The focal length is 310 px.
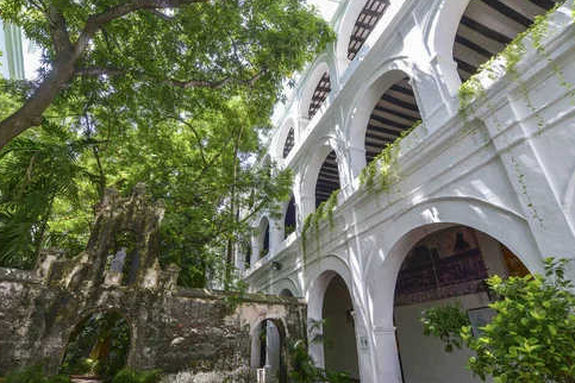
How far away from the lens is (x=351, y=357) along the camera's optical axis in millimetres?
11079

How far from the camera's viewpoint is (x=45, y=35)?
24.5 ft

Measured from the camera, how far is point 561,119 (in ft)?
12.6

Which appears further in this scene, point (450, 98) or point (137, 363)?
point (137, 363)

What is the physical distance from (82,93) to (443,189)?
872 cm

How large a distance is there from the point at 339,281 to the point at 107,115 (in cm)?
1002

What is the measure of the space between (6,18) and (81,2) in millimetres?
1541

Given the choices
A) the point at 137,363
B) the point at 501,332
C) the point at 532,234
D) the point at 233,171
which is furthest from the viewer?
the point at 233,171

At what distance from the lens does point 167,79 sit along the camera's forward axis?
302 inches

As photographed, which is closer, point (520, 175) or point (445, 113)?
point (520, 175)

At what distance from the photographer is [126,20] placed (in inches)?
303

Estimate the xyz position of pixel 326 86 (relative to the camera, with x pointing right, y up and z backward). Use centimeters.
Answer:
(158, 427, -1272)

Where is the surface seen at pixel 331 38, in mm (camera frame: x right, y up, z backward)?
(1320, 4608, -9512)

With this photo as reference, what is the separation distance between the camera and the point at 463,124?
198 inches

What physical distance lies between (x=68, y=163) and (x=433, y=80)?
7.96 metres

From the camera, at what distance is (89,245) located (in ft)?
23.4

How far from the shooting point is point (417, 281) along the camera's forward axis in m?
8.99

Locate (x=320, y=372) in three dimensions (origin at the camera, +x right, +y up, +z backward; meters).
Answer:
(0.83, -4.59, -7.58)

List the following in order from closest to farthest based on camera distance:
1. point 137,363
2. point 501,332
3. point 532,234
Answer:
1. point 501,332
2. point 532,234
3. point 137,363

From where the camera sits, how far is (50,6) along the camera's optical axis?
6.21 m

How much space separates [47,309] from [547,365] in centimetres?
800

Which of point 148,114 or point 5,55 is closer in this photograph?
point 148,114

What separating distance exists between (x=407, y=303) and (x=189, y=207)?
7.18m
